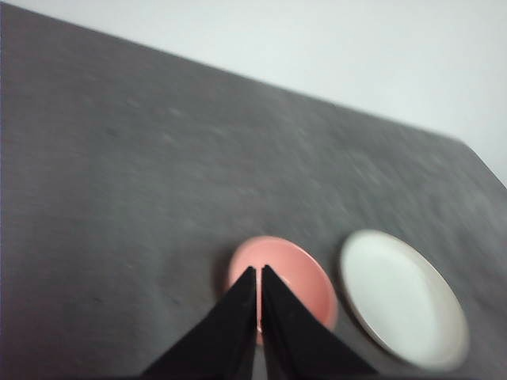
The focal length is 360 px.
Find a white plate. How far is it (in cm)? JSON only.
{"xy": [402, 301], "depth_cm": 51.2}
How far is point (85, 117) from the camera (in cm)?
48.6
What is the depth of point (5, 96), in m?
0.450
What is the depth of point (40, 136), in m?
0.432
